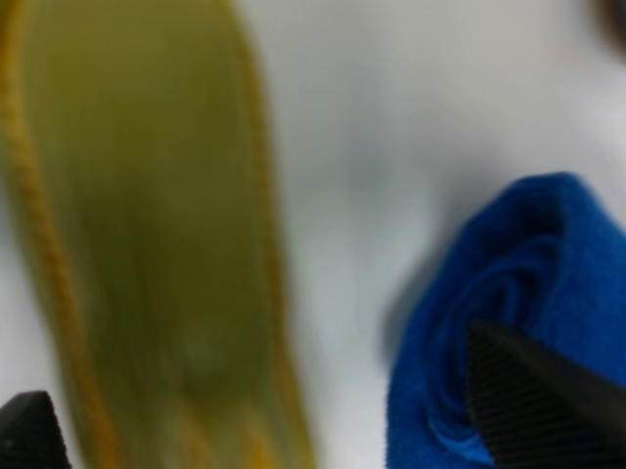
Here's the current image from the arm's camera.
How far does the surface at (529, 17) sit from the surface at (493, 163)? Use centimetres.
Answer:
Looks like 4.5 centimetres.
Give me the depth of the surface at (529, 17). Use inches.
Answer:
It's about 7.1 inches away.
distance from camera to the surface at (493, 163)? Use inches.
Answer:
The camera is 7.4 inches from the surface at (493, 163).
